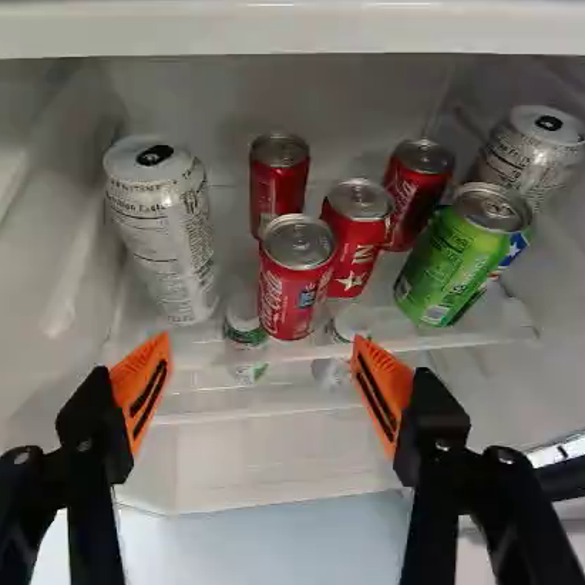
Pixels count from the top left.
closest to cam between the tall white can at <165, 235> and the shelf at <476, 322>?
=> tall white can
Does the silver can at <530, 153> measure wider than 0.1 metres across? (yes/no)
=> no
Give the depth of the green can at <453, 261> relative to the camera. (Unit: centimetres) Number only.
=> 25.0
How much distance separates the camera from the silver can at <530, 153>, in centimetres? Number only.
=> 23.5
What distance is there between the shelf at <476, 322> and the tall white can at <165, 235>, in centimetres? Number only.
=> 28.8
